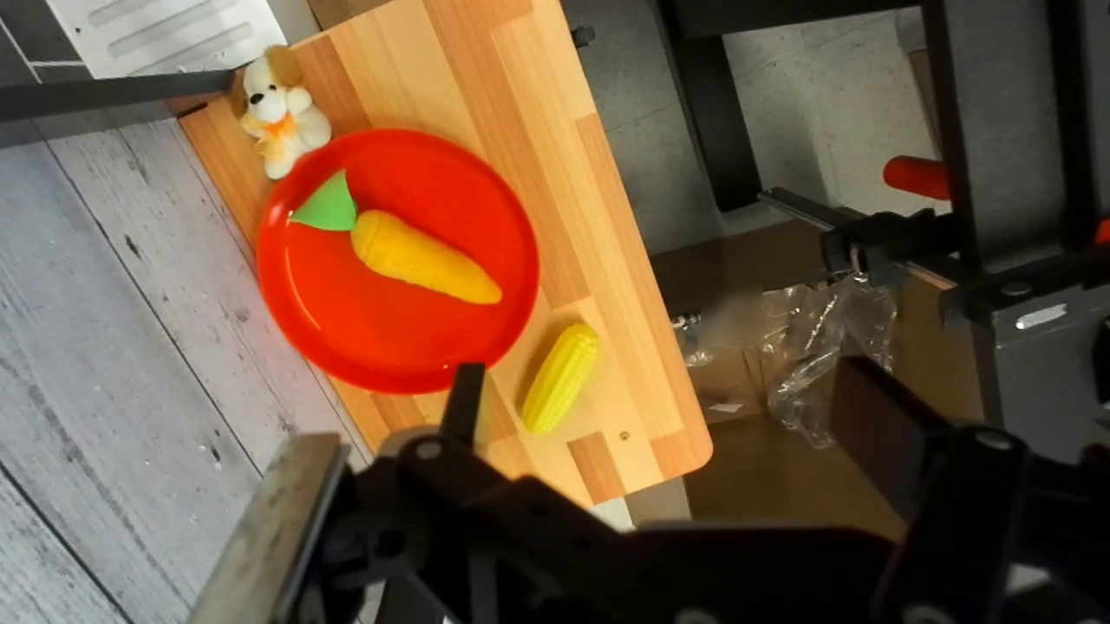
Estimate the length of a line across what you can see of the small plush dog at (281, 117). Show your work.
Real span: about 6.0 cm
Edges: (251, 61), (302, 156)
Span in the image = sqrt((302 - 251)^2 + (156 - 61)^2) = 108 px
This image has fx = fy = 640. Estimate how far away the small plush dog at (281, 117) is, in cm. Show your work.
Distance = focal length * real span / span in the image = 640 * 6.0 / 108 = 35.6 cm
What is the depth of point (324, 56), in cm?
38.9
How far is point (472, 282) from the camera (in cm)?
42.2
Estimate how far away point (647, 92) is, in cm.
97.9
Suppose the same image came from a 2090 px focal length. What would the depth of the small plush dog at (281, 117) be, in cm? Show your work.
Distance = focal length * real span / span in the image = 2090 * 6.0 / 108 = 116.1 cm
